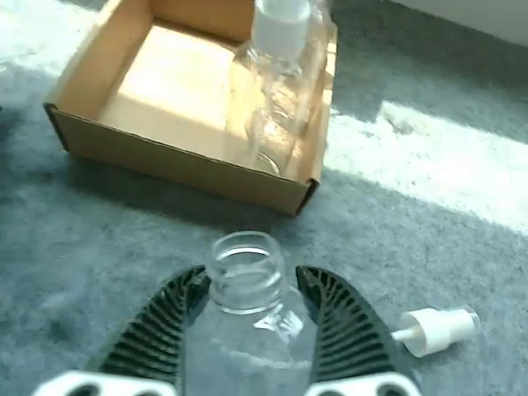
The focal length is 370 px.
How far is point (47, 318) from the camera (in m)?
0.184
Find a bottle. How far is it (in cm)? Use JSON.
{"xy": [270, 92], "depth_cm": 17.6}
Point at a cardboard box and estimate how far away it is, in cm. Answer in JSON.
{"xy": [138, 101], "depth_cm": 26.1}
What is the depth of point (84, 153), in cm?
22.6
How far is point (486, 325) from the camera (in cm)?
22.8
